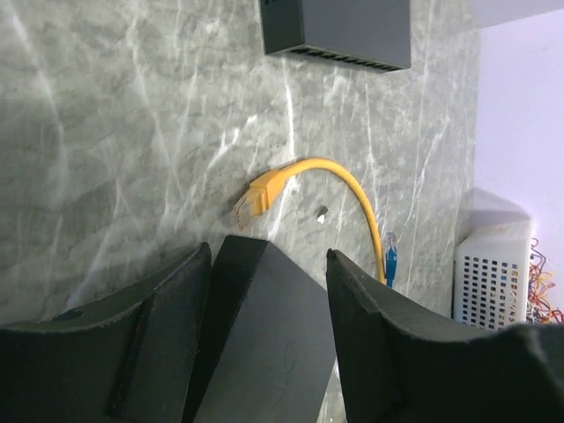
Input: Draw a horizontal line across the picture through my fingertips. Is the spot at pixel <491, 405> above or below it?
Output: Below.
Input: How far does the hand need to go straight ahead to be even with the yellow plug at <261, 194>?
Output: Approx. 28 millimeters.
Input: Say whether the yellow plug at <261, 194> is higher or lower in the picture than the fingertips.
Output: Higher.
